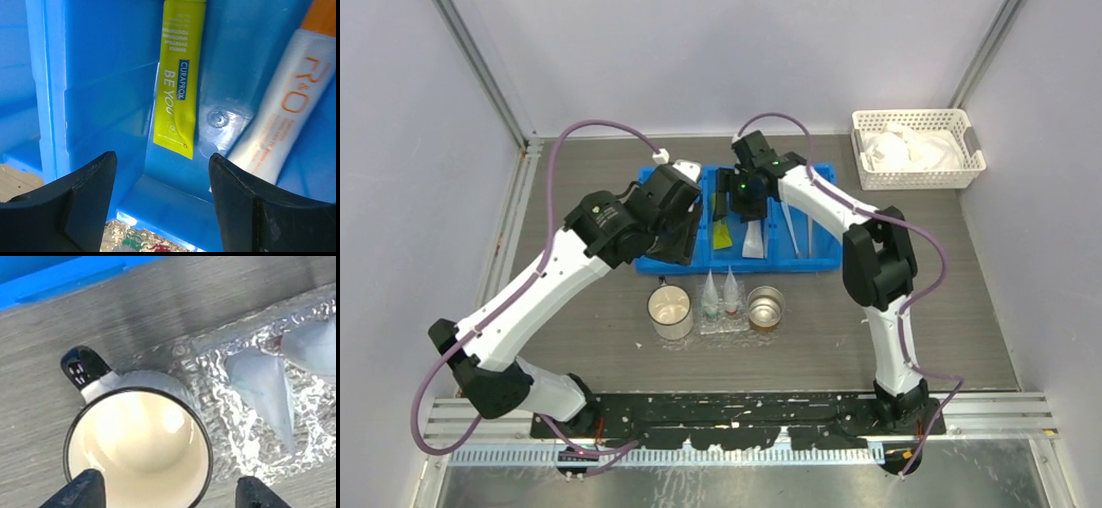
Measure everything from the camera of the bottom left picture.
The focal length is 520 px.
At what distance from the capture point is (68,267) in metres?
0.334

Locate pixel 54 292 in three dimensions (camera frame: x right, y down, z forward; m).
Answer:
(-0.076, -0.060, 0.355)

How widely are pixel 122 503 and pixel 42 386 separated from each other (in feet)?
0.412

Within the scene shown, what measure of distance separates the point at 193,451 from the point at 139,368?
98mm

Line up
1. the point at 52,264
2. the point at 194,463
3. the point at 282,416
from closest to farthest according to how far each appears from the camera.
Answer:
1. the point at 282,416
2. the point at 194,463
3. the point at 52,264

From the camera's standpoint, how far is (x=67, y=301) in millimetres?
390

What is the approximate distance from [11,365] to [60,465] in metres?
0.087

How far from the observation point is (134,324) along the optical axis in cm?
39.2

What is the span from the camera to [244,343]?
307mm

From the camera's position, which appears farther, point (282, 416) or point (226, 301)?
point (226, 301)

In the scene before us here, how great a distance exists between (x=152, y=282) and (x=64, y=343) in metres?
0.080

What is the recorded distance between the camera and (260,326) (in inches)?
12.22

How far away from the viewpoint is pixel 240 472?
328 mm

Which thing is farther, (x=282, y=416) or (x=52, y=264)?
(x=52, y=264)

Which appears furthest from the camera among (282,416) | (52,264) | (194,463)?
(52,264)

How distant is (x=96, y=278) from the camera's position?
0.352 metres

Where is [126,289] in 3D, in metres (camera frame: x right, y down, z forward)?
(-0.031, -0.068, 0.388)

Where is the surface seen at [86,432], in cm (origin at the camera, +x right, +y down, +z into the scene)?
(-4.9, 3.1, 31.1)

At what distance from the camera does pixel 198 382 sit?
1.080 feet

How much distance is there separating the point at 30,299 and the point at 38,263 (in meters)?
0.051

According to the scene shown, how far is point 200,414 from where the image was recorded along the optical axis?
325 millimetres

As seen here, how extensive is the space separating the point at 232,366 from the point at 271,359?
0.029m

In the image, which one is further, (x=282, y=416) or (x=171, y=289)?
(x=171, y=289)
